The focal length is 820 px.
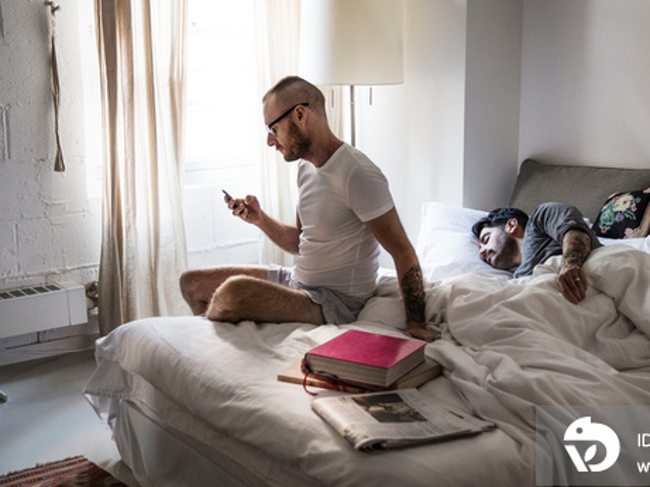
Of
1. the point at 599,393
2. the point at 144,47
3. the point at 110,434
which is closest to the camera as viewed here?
the point at 599,393

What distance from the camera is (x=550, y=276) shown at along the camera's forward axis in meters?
2.38

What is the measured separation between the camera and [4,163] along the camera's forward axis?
335 centimetres

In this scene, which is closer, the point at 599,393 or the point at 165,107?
the point at 599,393

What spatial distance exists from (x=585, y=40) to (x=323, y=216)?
5.19 ft

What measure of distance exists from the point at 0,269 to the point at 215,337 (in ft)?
4.92

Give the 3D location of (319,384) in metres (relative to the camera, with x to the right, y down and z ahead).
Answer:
(-0.01, 0.35, 2.00)

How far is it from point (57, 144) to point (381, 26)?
1.46 metres

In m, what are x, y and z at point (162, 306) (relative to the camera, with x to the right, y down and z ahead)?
(-0.72, 0.28, 3.66)

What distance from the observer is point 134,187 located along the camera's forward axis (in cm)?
349

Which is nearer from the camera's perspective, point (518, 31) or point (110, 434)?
point (110, 434)

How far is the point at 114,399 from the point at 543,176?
1.99 m

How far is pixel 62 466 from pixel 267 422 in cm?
106

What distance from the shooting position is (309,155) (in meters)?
2.63

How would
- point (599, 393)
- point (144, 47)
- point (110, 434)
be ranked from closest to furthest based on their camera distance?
point (599, 393) → point (110, 434) → point (144, 47)

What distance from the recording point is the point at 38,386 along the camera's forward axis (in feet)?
10.8

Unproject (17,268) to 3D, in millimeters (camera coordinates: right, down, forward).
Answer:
(-1296, 104, 3441)

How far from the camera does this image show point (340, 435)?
172cm

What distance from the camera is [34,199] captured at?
3.44 metres

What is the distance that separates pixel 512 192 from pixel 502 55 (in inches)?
24.3

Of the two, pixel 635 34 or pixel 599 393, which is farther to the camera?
pixel 635 34

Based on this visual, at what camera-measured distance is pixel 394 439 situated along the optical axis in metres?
1.64

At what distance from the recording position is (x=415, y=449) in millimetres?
1637
